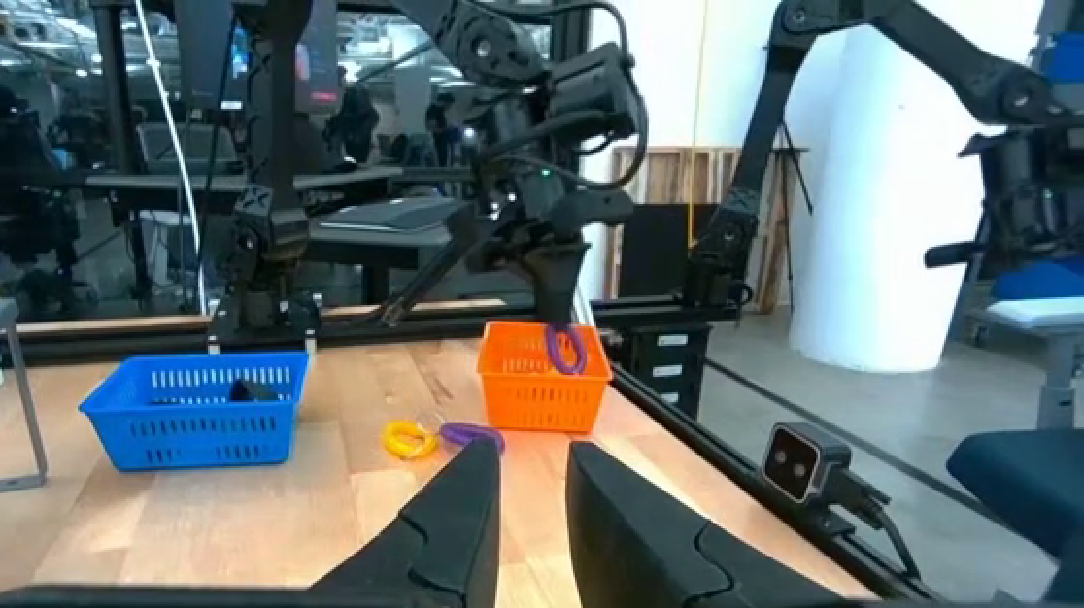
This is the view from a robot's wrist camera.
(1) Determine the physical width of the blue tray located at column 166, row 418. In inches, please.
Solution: 5.6 inches.
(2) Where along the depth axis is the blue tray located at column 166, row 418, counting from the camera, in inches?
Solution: 17.6 inches.
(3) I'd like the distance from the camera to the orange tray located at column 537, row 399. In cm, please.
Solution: 52.9 centimeters.
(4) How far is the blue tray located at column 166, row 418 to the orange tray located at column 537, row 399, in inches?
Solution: 11.2 inches.
